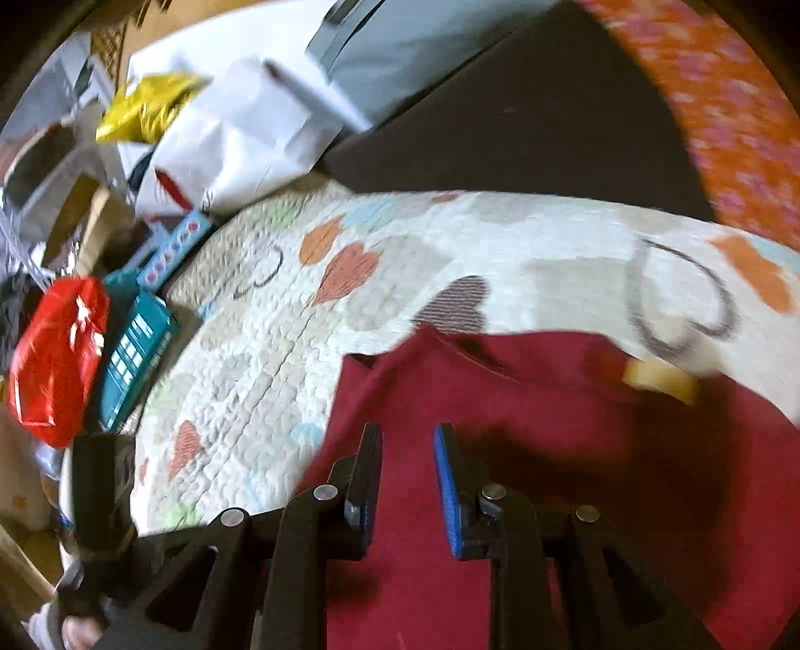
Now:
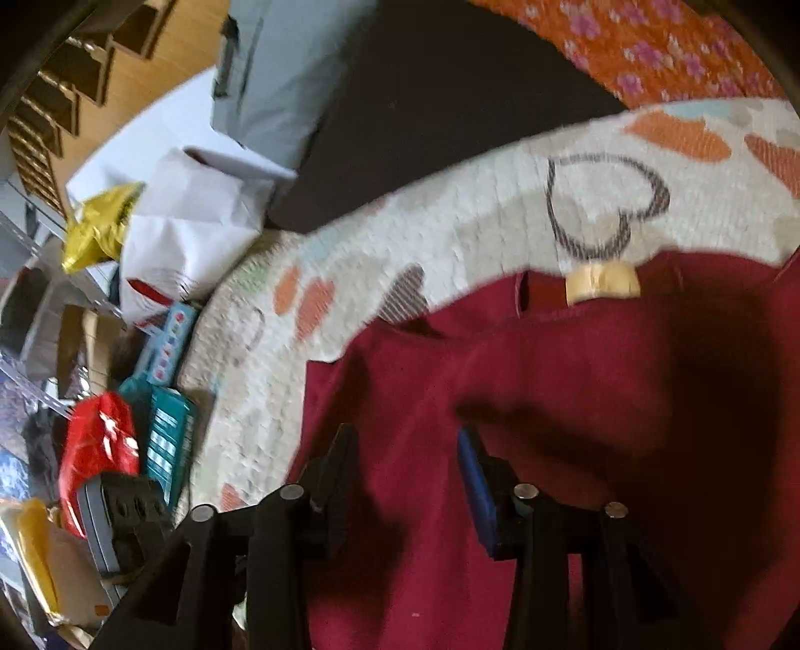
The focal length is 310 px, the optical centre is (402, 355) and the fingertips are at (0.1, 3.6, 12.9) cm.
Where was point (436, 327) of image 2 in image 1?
[493, 353]
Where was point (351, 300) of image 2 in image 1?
[395, 283]
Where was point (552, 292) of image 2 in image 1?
[615, 367]
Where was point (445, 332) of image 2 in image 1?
[507, 364]
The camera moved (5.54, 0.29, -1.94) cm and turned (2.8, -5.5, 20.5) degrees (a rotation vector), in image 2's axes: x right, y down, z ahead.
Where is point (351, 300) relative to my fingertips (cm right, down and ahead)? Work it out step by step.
Same point in image 1: (395, 283)
Lens distortion: small
With the camera's turn undone = (395, 283) rotated by (-2.8, 5.5, -20.5) degrees = (402, 300)
Parallax in x = 402 - 351 = 51 px
Pixels from centre = 402 - 402 = 0 px
Depth = (focal length * move right - pixels from centre * move ahead) / parallax = (310 * 5.54 - 0 * (-1.94)) / 51 = (1717.4 - 0) / 51 = 1717.4 / 51 = 33.7 cm
Right of the camera = (x - centre x) * depth / focal length = (351 - 402) * 33.7 / 310 = -5.5 cm
Down from the camera = (y - centre y) * depth / focal length = (300 - 355) * 33.7 / 310 = -6.0 cm
From the fingertips = (right, down, depth) - fingertips = (-5.5, -6.0, 33.7) - (0.1, 3.6, 12.9) = (-5.6, -9.6, 20.8) cm
Between the fingers? no
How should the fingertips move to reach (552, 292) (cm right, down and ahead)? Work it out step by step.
Same point in image 1: (615, 367)
Lens distortion: too large to triangulate
Depth: about 16.8 cm
Right of the camera: about 9.0 cm
Down from the camera: about -3.8 cm
From the fingertips = (right, down, depth) - fingertips = (9.0, -3.8, 16.8) - (0.1, 3.6, 12.9) = (8.9, -7.4, 3.9) cm
Between the fingers? no
